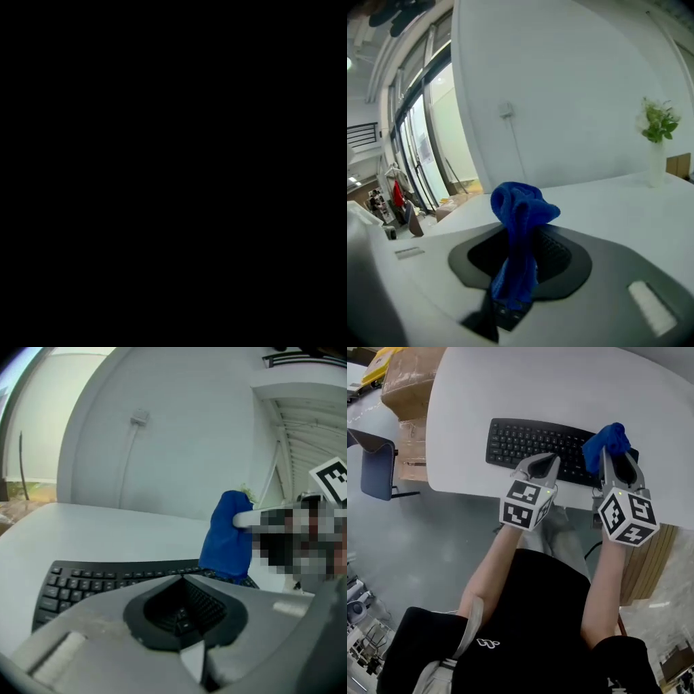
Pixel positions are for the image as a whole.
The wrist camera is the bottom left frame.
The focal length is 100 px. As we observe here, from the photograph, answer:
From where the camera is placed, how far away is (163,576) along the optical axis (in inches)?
6.82

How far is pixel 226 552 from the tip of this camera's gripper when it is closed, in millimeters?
65

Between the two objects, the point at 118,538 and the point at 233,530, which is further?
the point at 118,538

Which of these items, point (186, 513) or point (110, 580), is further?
point (186, 513)

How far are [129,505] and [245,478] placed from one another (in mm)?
1226

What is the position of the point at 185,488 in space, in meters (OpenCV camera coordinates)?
(0.085, -0.235, 0.723)

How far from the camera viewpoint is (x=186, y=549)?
32.0 centimetres

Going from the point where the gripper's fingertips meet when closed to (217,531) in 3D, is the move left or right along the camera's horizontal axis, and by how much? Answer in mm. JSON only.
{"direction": "right", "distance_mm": 53}

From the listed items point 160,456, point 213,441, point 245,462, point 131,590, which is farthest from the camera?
point 245,462

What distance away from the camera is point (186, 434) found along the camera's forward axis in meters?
0.543

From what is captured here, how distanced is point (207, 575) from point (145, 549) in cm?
17.0

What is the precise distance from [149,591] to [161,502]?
25.77 inches

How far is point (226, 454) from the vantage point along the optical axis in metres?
0.730

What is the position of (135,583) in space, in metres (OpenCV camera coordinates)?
(-0.061, 0.100, 0.144)

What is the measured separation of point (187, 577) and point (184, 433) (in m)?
0.759

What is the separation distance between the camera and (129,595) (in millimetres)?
60

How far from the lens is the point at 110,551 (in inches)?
8.56

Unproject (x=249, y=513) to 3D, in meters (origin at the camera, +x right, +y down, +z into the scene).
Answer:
(0.101, -0.010, 0.115)

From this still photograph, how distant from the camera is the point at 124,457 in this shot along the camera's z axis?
479mm

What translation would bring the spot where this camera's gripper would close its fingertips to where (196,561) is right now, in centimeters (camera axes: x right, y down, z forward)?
(4.1, 4.7, 13.2)

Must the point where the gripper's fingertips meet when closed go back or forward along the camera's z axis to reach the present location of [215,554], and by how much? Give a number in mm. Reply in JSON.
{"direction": "forward", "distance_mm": 29}

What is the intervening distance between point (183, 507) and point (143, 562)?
0.639 metres

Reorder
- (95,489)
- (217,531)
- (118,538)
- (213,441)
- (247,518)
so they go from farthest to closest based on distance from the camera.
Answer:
(213,441) > (95,489) > (118,538) > (217,531) > (247,518)

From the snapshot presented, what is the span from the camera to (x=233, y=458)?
0.779 metres

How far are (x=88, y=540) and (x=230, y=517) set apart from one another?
12.60 inches

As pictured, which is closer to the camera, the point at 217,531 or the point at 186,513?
the point at 217,531

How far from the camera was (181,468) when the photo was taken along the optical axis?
64.2 centimetres
